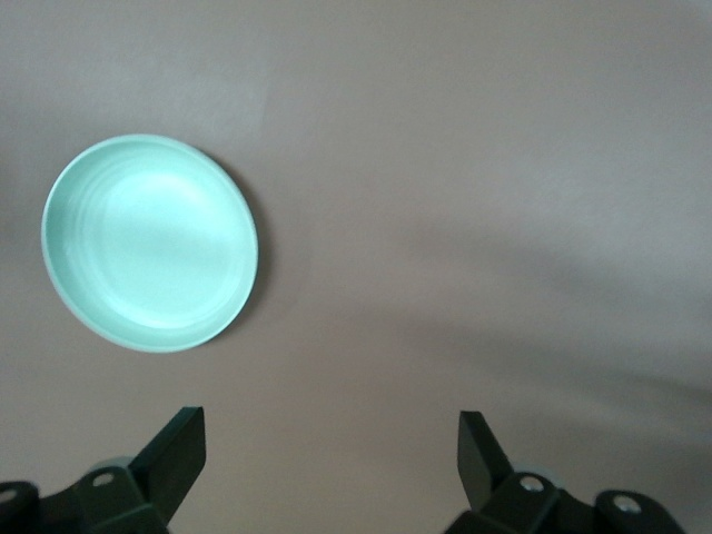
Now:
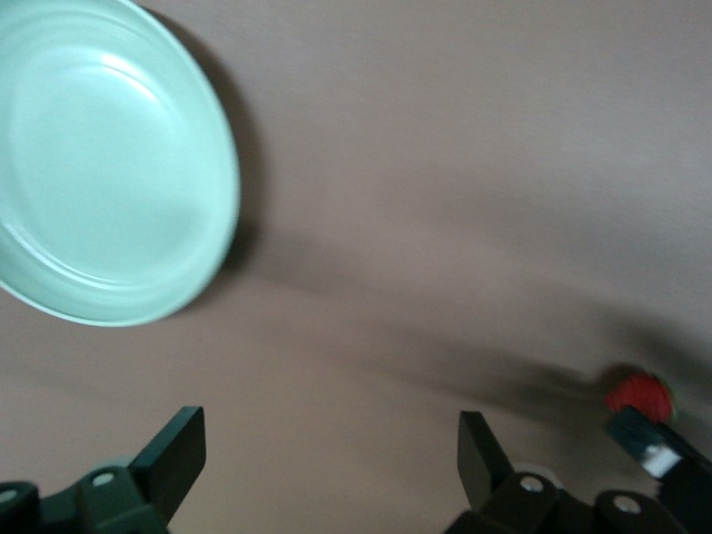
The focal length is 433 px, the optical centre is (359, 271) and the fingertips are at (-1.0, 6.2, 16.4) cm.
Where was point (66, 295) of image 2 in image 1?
[132, 330]
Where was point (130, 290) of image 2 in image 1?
[180, 326]
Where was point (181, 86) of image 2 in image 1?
[215, 187]
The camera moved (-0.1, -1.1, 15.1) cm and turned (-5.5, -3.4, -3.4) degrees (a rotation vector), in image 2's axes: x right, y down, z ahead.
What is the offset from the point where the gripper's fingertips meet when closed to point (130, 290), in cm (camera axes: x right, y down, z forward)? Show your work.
In image 1: (180, 326)
Lens distortion: small
Corrected for the turn = (180, 326) rotated by (5.5, 3.4, 3.4) degrees = (209, 274)
Disparity in x = 209 - 130 = 79 px
Pixels from centre = 209 - 359 = -150 px
Depth = (focal length * move right - pixels from centre * move ahead) / disparity = (433 * (-0.1) - (-150) * 15.1) / 79 = (-43.3 - (-2265)) / 79 = 2221.7 / 79 = 28.1 cm
Right of the camera ≈ -15.0 cm
Down from the camera ≈ 1.3 cm
Offset = (right, down, depth) - fingertips = (-15.0, 1.3, 28.1) - (-1.0, 6.2, 16.4) = (-14.0, -4.9, 11.7) cm
Between the fingers? no
